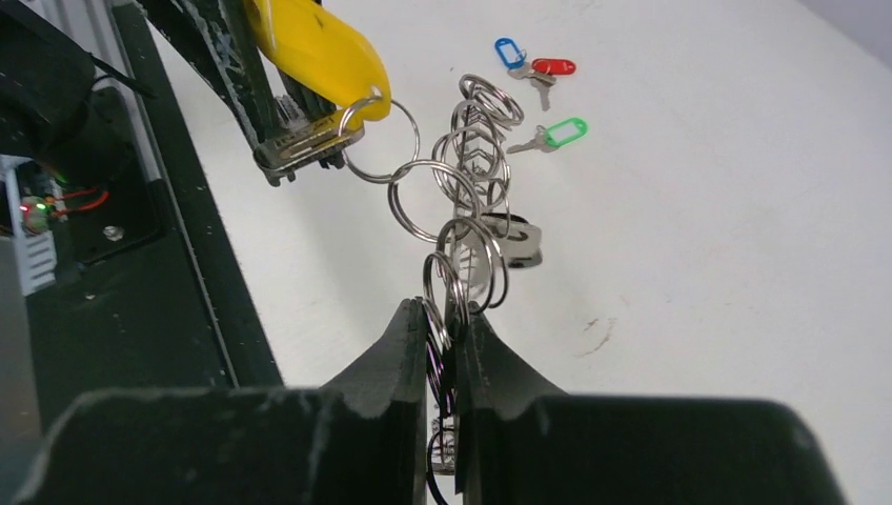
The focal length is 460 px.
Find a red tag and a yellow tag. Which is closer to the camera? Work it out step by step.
Red tag: pixel (549, 65), depth ≈ 48.1 cm
Yellow tag: pixel (317, 49), depth ≈ 11.0 cm
Depths: 11.0 < 48.1
Closer to the camera: yellow tag
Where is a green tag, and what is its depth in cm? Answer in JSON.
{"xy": [571, 128], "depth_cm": 44.8}
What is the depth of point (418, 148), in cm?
43.3
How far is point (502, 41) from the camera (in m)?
0.502
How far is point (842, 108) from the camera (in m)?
0.468
